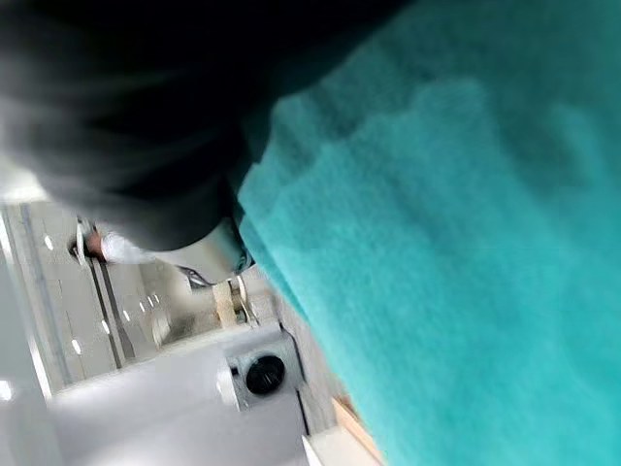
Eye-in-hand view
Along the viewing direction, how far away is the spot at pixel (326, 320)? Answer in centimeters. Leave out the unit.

8.0

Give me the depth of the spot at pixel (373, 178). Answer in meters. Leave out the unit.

0.062

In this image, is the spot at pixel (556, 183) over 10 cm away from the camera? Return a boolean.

false

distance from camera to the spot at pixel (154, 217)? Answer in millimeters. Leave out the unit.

77

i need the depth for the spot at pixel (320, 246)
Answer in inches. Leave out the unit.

2.8

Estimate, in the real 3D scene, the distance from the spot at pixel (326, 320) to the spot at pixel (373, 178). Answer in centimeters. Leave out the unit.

4.0

